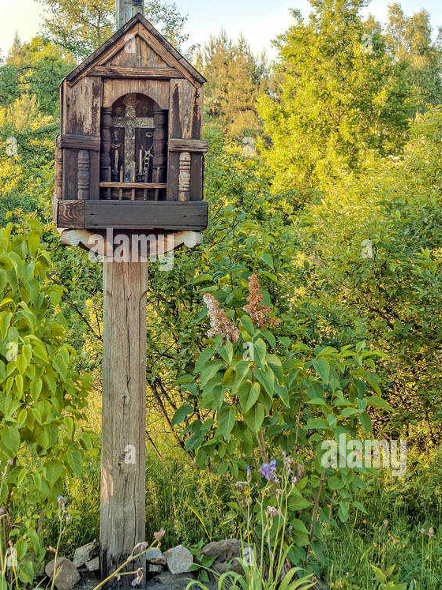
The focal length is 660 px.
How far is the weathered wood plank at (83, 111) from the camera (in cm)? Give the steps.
Edge pixels: (83, 77), (81, 133)
Physical size ≈ 29.0 cm
Size in pixels = √((83 - 81)² + (133 - 77)²) = 56 px
Distance from the camera = focal length × physical size / size in pixels = 660 × 29.0 / 56 = 341.8 cm
